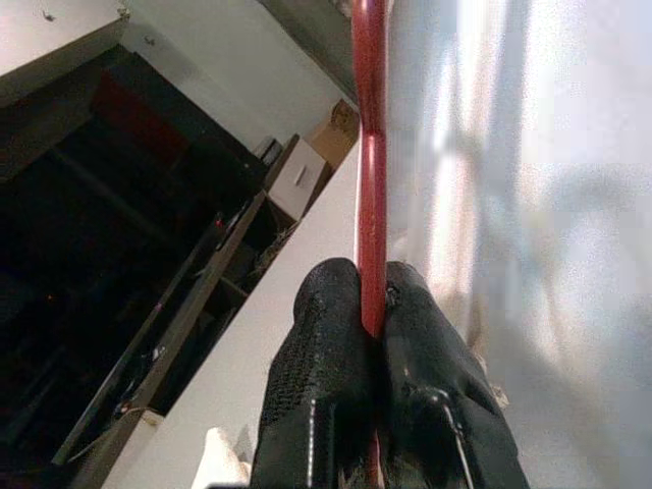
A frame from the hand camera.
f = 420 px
Q1. Please compute the straight-line distance between the surface at (367, 470) and the surface at (312, 295). Tell me briefly.
A1. approx 2.9 cm

Q2. Estimate depth: the surface at (398, 324). Tell me briefly.
A2. Somewhere near 6.8 cm.

Q3. Roughly how far is the surface at (211, 439) from the surface at (390, 384) in the actual scene? Tell me briefly.
A3. Close to 35.5 cm.

Q4. Where along the depth axis is the surface at (373, 50), counting from the camera? Tell me briefly.
A4. Approximately 6.0 cm.

Q5. Which is nearer in depth, the surface at (390, 384) or the surface at (211, 439)? Answer in a sentence.
A5. The surface at (390, 384) is the nearer one.

Q6. Range to the surface at (382, 371)? Tell me briefly.
A6. Approximately 6.7 cm.

Q7. Could you estimate how far the surface at (367, 470) is from the camera? Tell me briefly.
A7. Roughly 6.4 cm.

Q8. Looking at this photo, what's the depth of the surface at (312, 295)? Answer in a sentence.
A8. It's roughly 7.5 cm from the lens.

